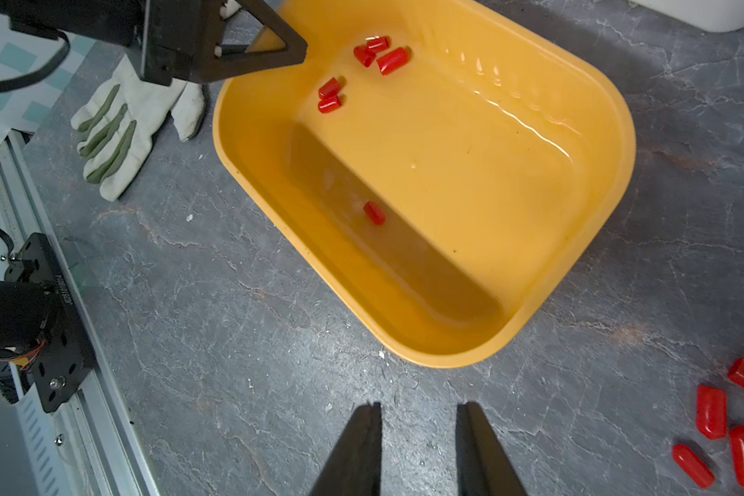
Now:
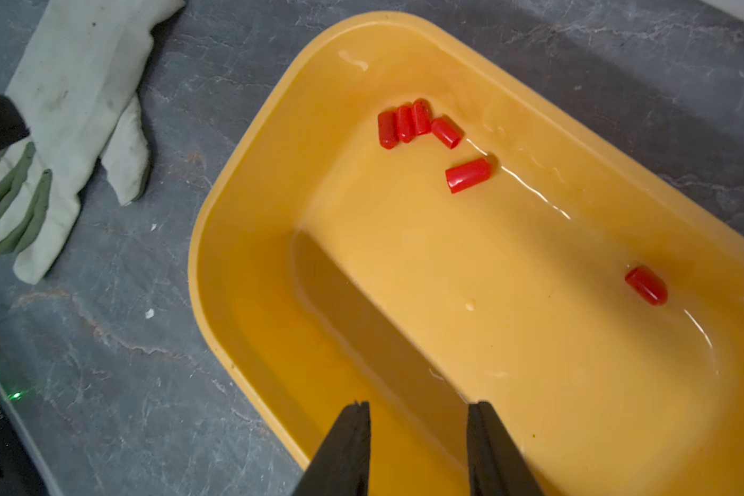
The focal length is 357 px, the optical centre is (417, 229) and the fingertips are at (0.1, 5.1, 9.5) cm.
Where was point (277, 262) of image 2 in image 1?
[280, 139]
